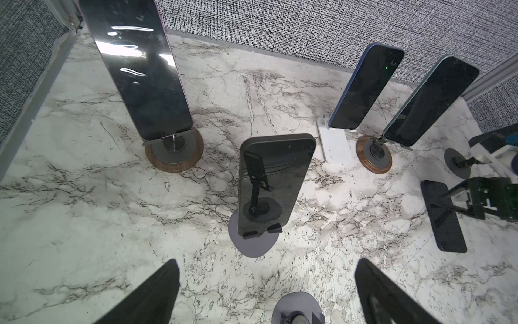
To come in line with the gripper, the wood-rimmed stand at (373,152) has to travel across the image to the left.
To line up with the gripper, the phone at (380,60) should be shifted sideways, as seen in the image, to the left.
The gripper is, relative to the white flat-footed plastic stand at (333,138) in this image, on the left.
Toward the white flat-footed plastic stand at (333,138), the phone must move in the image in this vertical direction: down.
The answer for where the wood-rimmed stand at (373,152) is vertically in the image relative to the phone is down.
